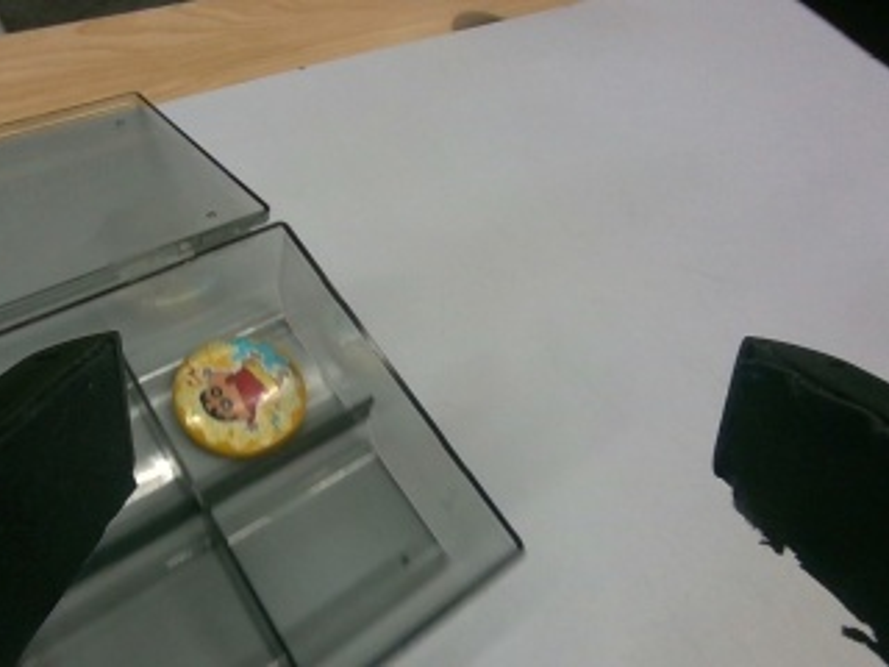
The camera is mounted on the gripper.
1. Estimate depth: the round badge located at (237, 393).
204 millimeters
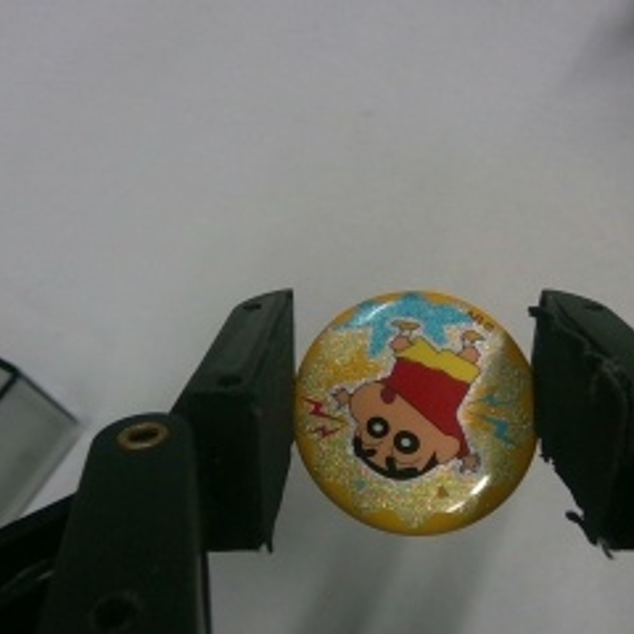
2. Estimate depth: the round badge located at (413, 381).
90 millimeters
